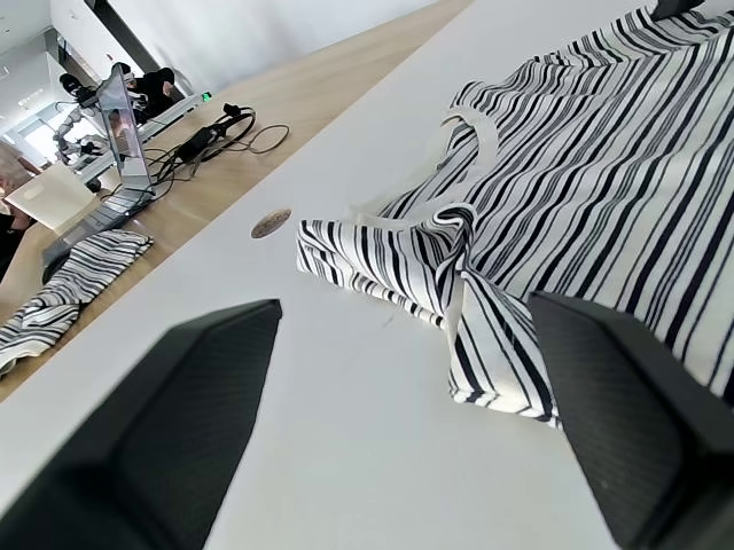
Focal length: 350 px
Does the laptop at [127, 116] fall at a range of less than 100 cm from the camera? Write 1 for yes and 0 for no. 1
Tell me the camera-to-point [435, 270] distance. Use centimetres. Approximately 19.2 cm
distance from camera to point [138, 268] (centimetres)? Approximately 49.1 cm
